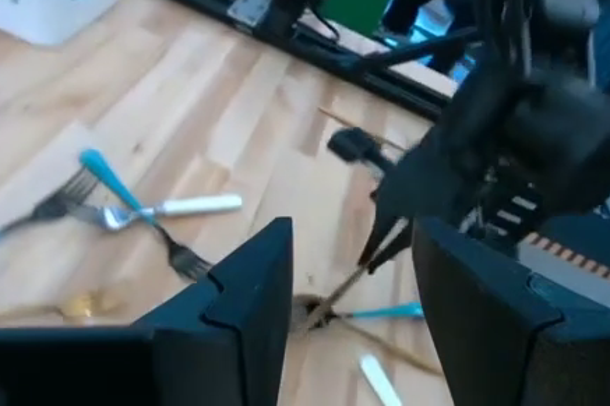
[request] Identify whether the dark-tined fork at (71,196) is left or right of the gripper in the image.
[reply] Left, that's it.
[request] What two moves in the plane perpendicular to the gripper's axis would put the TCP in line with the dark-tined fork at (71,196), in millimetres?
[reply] The gripper should go 236 mm left and 120 mm down.
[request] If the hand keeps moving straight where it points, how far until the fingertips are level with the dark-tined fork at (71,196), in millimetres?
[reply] 286 mm.
